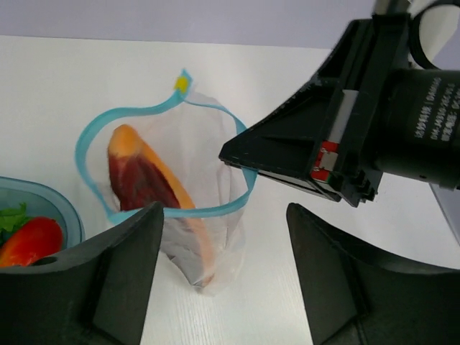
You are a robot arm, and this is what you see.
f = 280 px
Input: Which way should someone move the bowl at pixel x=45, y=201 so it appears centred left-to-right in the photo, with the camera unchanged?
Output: right
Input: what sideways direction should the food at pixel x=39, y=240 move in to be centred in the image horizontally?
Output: right
